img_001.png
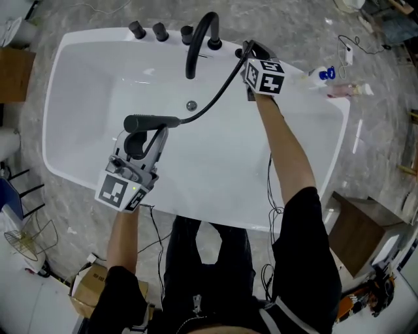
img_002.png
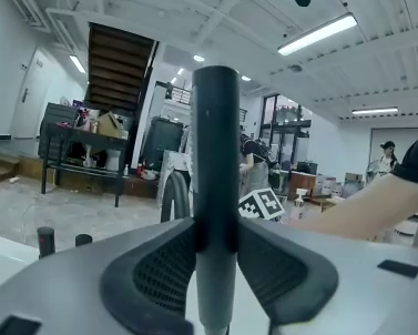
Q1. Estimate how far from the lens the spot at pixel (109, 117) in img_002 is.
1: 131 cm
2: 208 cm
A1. 2

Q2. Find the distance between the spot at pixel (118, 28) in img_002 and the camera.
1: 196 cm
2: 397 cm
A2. 1

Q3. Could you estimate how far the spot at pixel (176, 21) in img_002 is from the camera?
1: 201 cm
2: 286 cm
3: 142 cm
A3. 1

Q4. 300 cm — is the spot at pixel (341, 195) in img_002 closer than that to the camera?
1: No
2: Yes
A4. 1

